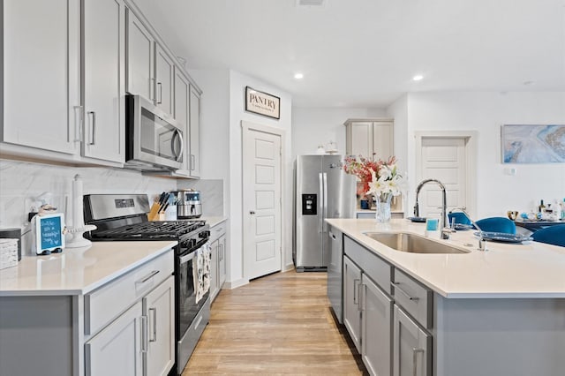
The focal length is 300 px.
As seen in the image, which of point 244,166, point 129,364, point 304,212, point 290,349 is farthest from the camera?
point 304,212

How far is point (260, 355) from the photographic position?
2248 millimetres

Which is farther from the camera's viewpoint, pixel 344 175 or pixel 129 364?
pixel 344 175

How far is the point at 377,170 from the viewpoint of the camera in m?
2.91

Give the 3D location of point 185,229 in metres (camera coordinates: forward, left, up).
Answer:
(2.19, 0.70, -0.30)

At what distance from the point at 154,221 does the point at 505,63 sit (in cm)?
445

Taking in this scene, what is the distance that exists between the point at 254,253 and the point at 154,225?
6.16 feet

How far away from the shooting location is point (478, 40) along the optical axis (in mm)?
3123

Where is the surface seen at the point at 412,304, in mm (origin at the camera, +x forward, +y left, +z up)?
(1239, -530, -473)

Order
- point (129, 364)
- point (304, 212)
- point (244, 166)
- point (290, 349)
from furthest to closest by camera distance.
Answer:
point (304, 212)
point (244, 166)
point (290, 349)
point (129, 364)

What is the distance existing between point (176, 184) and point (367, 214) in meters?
2.98

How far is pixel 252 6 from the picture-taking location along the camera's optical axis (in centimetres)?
254

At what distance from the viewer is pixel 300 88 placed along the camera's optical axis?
4.62 meters

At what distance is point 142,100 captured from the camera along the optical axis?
2.04 m

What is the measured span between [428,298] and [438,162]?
14.4 feet

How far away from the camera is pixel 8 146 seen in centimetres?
112

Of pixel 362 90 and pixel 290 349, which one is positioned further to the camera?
pixel 362 90

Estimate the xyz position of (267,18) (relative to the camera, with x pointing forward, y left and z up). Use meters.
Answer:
(2.72, 0.13, 1.51)

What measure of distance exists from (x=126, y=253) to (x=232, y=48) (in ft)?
8.52

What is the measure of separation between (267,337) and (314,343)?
389mm

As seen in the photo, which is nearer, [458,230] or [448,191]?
[458,230]

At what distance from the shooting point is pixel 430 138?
4902mm

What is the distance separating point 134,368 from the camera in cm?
139
